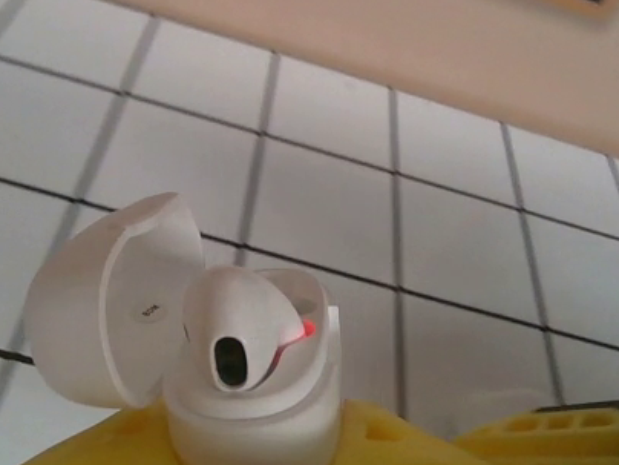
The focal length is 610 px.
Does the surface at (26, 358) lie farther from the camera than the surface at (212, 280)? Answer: Yes
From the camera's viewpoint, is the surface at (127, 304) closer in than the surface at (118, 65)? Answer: Yes
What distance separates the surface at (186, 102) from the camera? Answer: Around 16.4 inches.
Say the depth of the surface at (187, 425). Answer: Approximately 2.7 inches.
